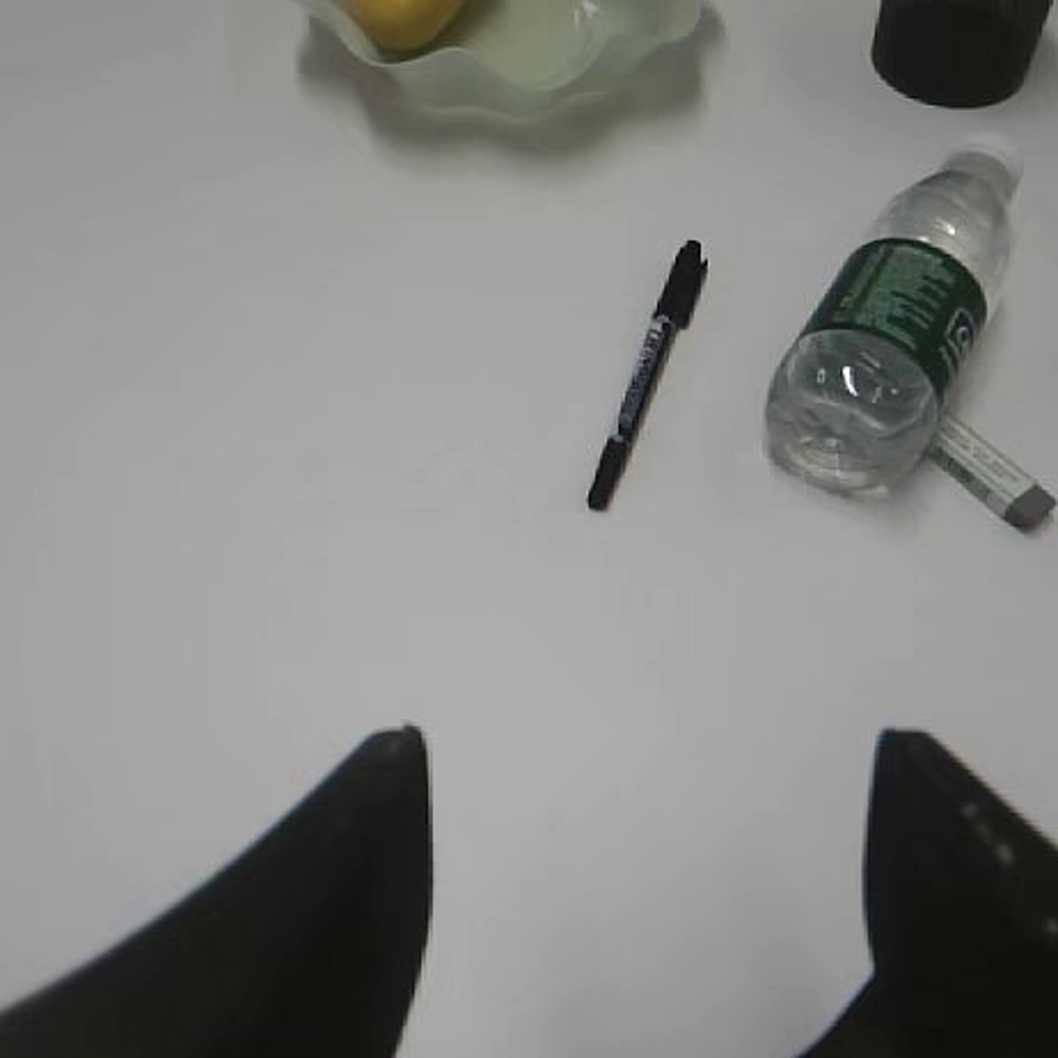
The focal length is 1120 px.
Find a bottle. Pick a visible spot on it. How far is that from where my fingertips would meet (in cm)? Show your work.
Where the fingertips would meet: at (642, 806), depth: about 12.0 cm
Bottle: at (862, 383), depth: about 38.9 cm
Forward = object depth - fingertip depth = 38.9 - 12.0 = 26.9 cm
Right of the fingertips: about 8.1 cm
Down from the fingertips: about -7.5 cm
Straight-line distance = sqrt(forward^2 + right^2 + down^2) = sqrt(26.9^2 + 8.1^2 + (-7.5)^2) = 29.1 cm
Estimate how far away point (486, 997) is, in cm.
32.2
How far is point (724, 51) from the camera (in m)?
0.576
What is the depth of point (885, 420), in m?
0.389
